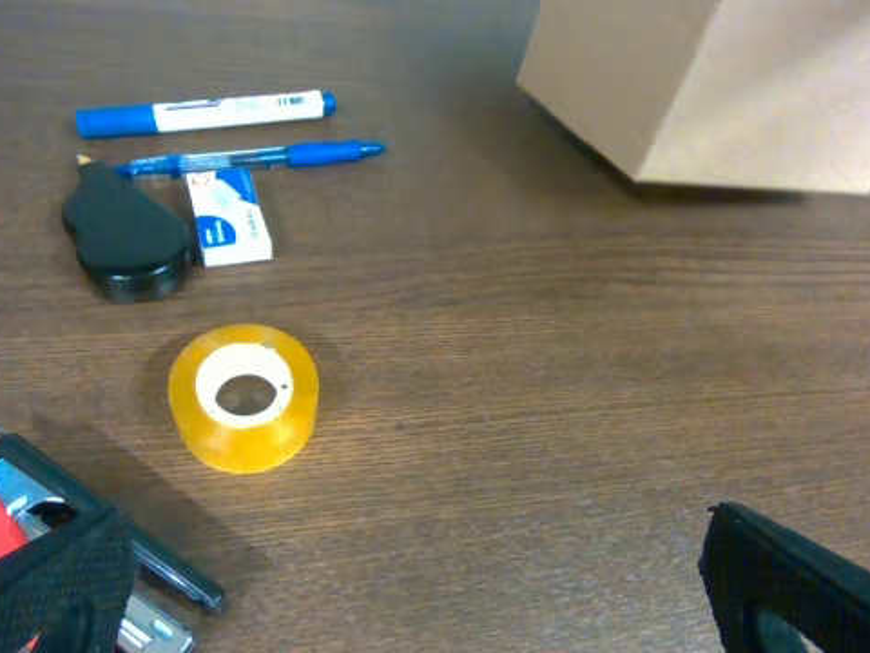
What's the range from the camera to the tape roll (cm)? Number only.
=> 20.7
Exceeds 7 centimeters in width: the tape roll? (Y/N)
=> N
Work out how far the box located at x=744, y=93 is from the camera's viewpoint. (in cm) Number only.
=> 27.5
